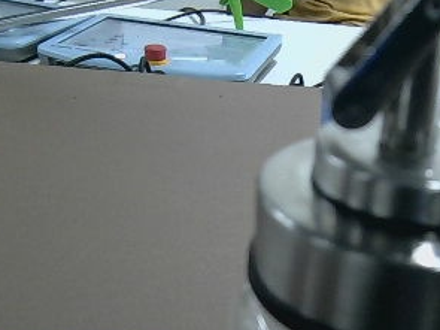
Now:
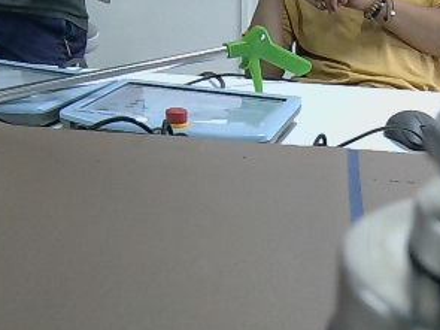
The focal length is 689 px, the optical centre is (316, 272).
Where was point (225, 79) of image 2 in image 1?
[206, 16]
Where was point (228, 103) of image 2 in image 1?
[208, 40]
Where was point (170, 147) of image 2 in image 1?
[148, 84]
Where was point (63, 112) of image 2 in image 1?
[41, 47]
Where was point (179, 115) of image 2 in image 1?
[158, 52]
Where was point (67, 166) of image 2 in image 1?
[45, 102]
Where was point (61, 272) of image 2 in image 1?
[40, 205]
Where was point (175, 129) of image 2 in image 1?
[153, 66]
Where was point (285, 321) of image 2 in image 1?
hidden
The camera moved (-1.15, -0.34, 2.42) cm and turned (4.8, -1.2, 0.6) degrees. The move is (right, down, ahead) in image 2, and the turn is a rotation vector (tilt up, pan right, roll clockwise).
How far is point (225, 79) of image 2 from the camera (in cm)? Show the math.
Same point in image 1: (206, 16)
Lens distortion: small
Corrected for the turn = (206, 16) rotated by (-4.8, 1.2, -0.6) degrees = (221, 82)
Shift in x = 221 - 225 = -4 px, too small to triangulate
Estimated depth ≈ 120.6 cm
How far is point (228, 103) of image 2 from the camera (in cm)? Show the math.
Same point in image 1: (208, 40)
Lens distortion: small
Corrected for the turn = (208, 40) rotated by (-4.8, 1.2, -0.6) degrees = (223, 104)
Shift in x = 223 - 228 = -5 px, too small to triangulate
Estimated depth ≈ 104.9 cm
